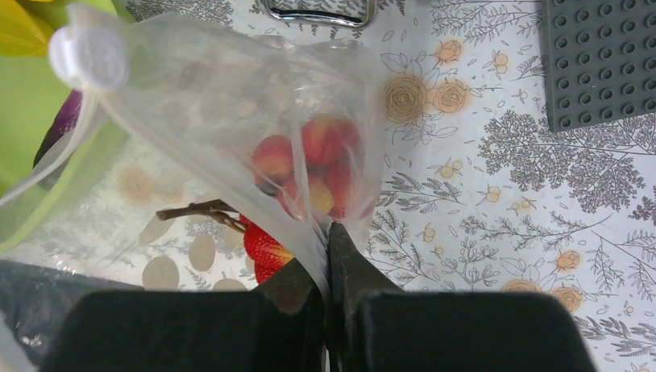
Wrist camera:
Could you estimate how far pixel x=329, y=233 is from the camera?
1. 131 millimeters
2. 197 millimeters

1.

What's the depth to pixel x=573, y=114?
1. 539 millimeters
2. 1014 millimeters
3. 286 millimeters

3.

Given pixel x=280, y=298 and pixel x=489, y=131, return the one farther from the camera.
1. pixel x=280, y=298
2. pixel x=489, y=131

2.

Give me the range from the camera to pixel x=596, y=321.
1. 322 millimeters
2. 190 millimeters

1.

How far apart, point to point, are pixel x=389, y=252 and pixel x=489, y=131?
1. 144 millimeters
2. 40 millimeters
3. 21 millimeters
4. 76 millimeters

1.

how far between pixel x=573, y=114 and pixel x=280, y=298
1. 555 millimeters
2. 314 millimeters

2.

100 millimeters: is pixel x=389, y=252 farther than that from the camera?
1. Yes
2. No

1.

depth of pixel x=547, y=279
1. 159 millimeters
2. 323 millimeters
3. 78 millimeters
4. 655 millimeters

2.

